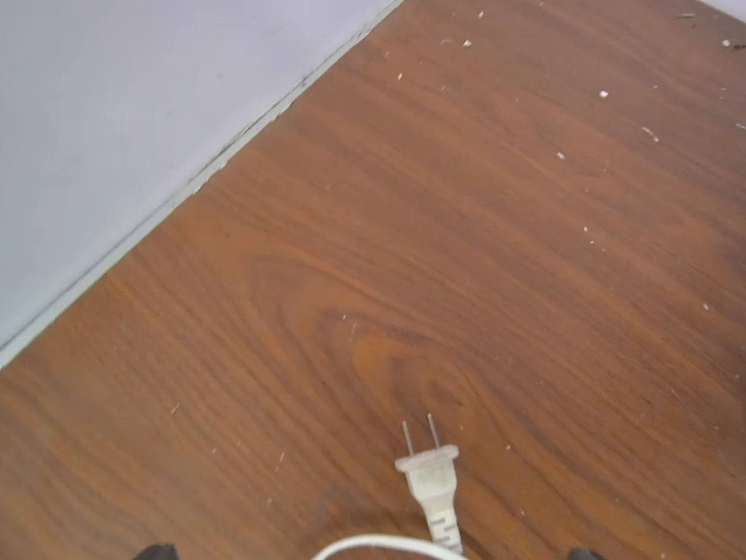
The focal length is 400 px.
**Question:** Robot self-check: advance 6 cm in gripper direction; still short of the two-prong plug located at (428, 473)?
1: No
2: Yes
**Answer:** 2

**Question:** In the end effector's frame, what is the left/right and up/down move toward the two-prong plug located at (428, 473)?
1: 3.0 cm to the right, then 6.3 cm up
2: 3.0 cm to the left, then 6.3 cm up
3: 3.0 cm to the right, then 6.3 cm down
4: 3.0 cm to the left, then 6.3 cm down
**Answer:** 3

